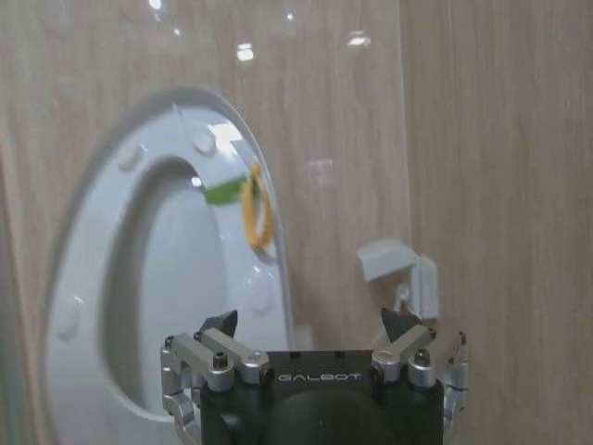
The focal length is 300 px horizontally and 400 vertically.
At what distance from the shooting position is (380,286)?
2.491ft

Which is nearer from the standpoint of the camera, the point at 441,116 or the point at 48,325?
the point at 48,325

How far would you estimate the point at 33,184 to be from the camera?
0.79 m

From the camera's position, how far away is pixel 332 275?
2.506 feet

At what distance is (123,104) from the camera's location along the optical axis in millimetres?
756

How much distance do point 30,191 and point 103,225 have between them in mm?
521

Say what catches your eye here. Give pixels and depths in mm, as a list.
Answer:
- small white wall box (398,269): 617 mm

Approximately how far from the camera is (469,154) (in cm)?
46.7

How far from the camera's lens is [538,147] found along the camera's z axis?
32.9cm

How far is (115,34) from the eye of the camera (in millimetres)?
756

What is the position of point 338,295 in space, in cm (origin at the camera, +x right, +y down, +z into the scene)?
(10.4, 13.0, 76.5)

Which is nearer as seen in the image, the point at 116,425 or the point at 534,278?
the point at 534,278

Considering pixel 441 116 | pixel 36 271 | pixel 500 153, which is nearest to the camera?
pixel 500 153

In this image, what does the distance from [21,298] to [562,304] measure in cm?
113.2

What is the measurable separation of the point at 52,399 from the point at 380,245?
2.002 feet

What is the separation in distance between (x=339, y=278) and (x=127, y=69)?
0.67 m

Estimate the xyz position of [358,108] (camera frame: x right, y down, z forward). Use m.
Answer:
(0.148, -0.219, 0.735)

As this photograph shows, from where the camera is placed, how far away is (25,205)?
78.9 cm
